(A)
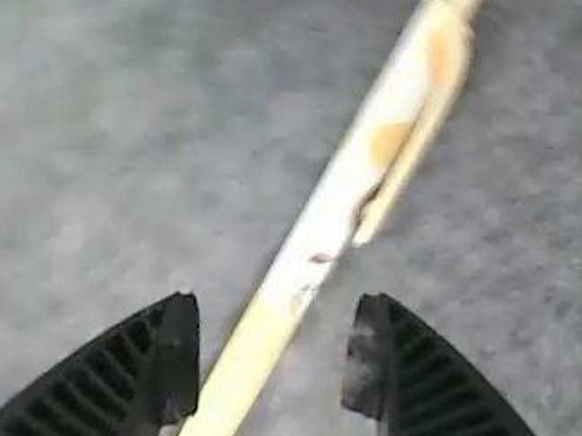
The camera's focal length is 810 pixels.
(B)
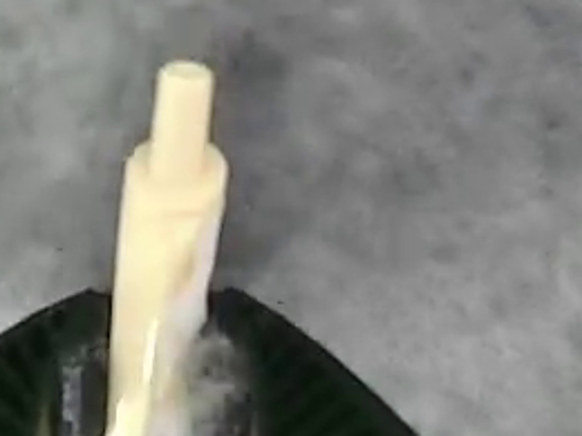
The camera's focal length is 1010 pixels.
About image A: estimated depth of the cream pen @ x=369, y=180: 0.17 meters
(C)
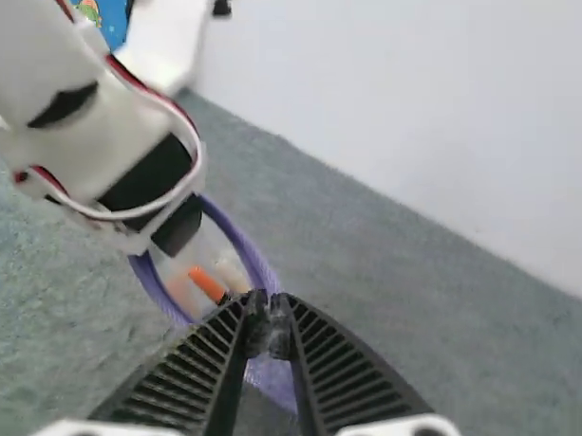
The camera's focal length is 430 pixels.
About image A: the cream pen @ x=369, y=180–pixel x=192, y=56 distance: 0.05 meters
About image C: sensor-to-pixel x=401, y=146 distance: 0.51 meters
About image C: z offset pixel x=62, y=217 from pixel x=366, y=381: 0.33 meters
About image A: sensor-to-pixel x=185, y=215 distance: 0.18 meters
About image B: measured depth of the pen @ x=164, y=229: 0.11 meters
